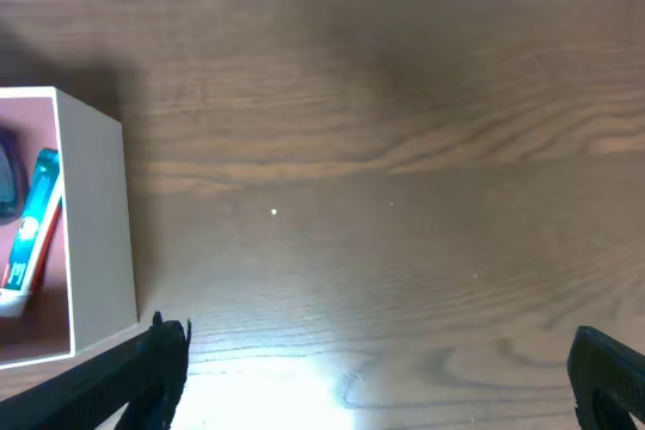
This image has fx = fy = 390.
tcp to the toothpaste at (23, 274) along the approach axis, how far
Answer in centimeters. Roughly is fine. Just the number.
20
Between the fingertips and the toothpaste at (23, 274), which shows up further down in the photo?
The fingertips
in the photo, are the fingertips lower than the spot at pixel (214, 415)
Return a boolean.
False
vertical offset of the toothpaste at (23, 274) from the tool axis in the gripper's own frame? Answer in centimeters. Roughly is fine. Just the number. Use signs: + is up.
-11
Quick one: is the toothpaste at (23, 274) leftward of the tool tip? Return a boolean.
True
